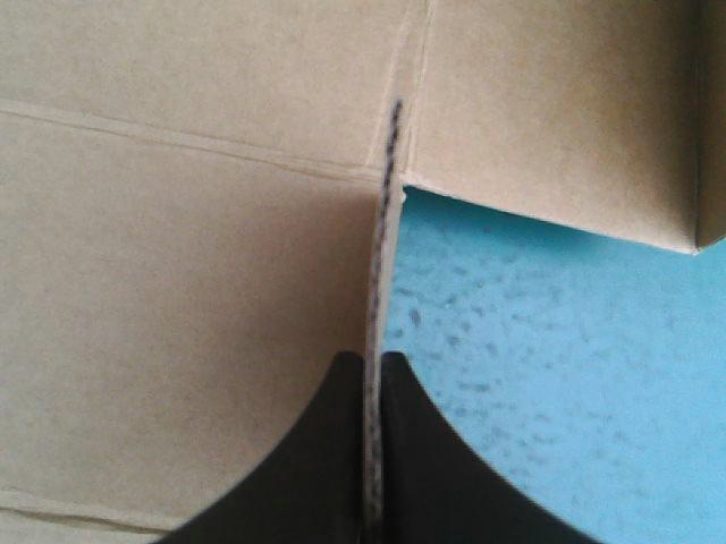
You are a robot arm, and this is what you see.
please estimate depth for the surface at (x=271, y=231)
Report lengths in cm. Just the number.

18.3

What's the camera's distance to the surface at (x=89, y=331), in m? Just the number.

0.170

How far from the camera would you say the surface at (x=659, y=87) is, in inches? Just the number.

8.2

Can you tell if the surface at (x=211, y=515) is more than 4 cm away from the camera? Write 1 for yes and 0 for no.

1

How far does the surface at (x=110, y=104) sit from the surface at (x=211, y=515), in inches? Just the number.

5.9

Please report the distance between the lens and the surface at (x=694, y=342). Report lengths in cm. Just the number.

21.9

